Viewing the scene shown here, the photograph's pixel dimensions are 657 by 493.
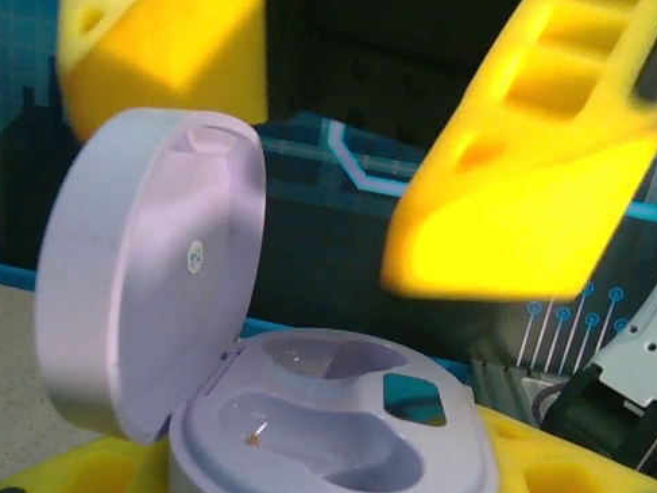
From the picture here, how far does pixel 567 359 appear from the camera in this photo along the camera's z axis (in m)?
0.68

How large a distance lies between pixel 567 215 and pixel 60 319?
0.198 feet

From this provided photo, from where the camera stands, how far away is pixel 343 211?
67.5cm

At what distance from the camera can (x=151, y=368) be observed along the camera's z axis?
61 millimetres

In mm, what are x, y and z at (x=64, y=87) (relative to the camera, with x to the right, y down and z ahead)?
(-44, -27, 87)

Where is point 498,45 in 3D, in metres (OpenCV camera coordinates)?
(0.024, -0.029, 0.074)

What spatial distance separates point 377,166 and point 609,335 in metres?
0.36

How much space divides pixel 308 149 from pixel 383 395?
23.90 inches

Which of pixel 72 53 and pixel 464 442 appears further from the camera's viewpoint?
pixel 72 53

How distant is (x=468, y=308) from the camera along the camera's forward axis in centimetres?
68.4

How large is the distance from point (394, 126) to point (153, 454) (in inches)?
4.25

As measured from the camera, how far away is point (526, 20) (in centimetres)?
7.5

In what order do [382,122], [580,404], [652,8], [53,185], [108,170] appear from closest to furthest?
[108,170], [652,8], [382,122], [580,404], [53,185]

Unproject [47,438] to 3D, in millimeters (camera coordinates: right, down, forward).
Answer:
(-237, 161, 438)

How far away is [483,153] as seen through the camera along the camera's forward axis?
0.217ft

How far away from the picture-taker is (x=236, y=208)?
86mm

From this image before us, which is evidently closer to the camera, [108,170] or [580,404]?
[108,170]

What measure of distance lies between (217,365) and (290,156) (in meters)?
0.61

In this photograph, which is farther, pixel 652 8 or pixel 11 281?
pixel 11 281

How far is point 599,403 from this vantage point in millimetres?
350

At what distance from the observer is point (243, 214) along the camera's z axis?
0.09m

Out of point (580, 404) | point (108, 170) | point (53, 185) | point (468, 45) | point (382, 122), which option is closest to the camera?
point (108, 170)

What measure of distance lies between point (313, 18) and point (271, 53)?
0.02 metres
